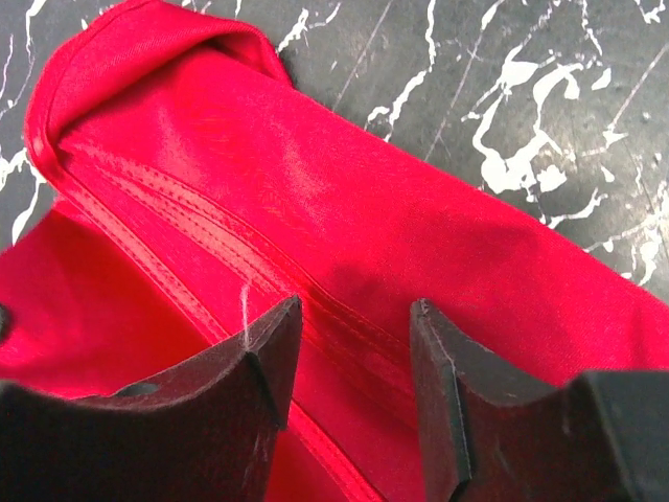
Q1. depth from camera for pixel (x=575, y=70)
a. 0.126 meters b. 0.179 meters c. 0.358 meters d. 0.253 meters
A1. a

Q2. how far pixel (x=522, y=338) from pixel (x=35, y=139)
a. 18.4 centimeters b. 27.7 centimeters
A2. a

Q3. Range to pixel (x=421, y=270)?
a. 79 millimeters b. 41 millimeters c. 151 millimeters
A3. c

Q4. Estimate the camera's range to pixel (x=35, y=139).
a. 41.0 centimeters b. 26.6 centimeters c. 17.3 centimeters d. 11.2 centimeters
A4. c

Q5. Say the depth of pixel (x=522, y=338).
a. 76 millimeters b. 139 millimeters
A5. b

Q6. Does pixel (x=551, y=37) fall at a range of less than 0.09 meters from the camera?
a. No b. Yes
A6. a

